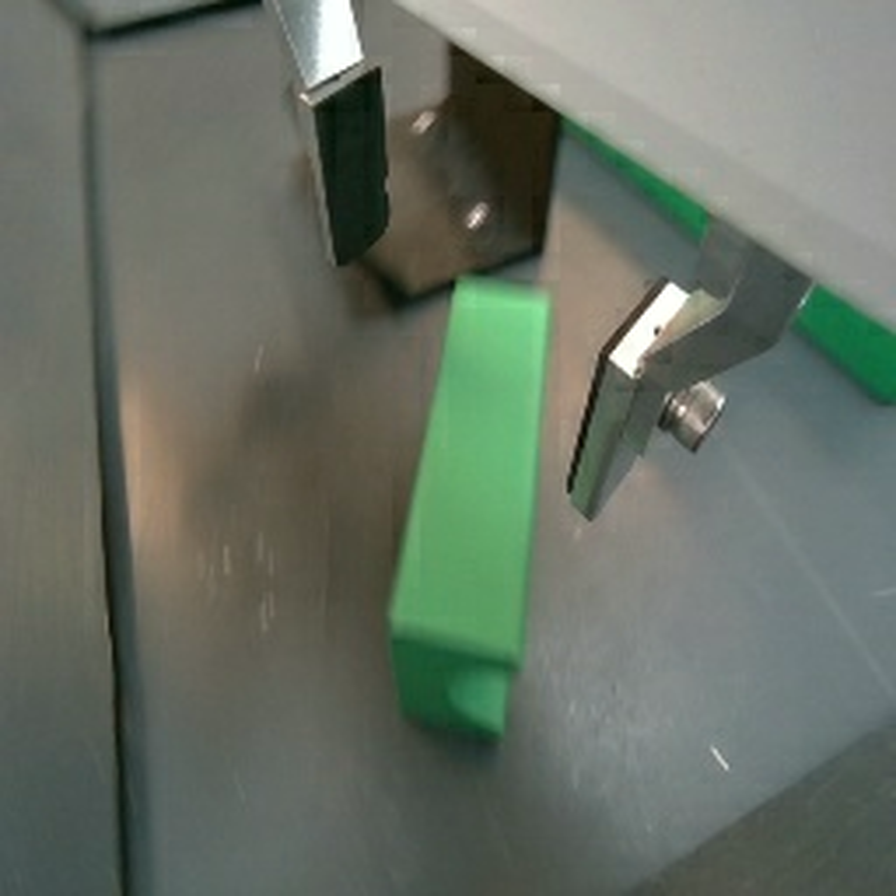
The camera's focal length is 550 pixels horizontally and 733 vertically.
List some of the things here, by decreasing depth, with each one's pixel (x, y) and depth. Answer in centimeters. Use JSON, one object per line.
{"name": "dark metal bracket", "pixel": [470, 173], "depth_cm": 31.4}
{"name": "green strip", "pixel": [862, 348], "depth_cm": 24.5}
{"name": "green rectangular block", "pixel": [862, 348], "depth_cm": 24.5}
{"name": "green rectangular block", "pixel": [456, 610], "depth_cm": 14.1}

